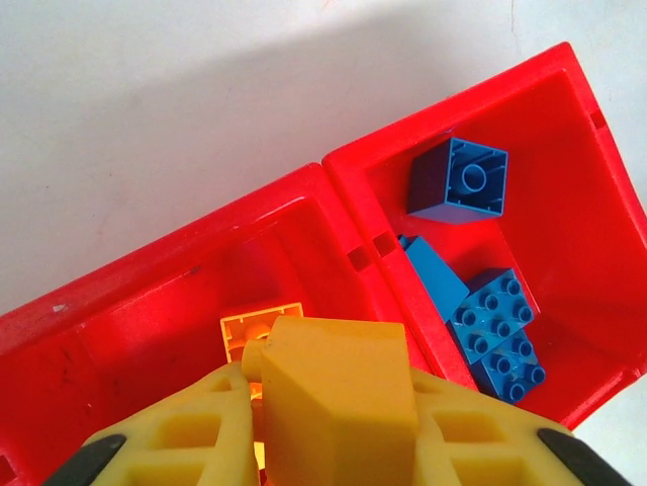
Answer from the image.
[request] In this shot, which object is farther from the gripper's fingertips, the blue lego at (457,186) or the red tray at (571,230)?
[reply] red tray
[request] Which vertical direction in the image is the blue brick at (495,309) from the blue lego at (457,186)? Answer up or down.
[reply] down
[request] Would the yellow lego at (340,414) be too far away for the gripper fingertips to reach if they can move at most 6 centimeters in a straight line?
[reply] no
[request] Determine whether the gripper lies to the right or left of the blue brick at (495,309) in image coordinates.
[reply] left
